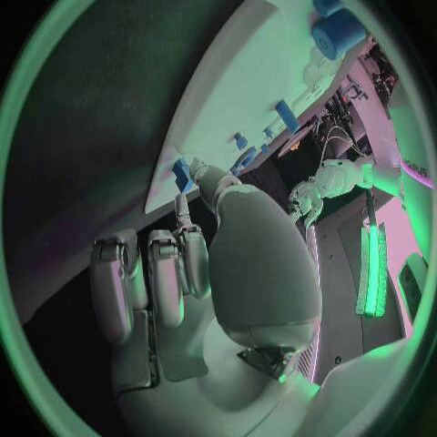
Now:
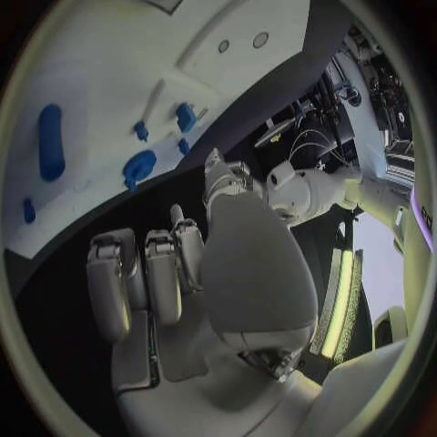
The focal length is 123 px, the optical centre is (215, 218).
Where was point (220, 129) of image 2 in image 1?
[276, 139]
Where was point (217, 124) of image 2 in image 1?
[278, 135]
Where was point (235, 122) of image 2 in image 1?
[284, 134]
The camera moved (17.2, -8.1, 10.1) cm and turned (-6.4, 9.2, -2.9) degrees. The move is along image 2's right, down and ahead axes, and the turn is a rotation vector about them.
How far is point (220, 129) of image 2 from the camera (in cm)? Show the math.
In image 1: (276, 139)
Lens distortion: too large to triangulate
Estimated depth ≈ 30.9 cm
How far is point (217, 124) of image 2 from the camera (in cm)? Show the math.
In image 1: (278, 135)
Lens distortion: too large to triangulate
Estimated depth ≈ 26.3 cm
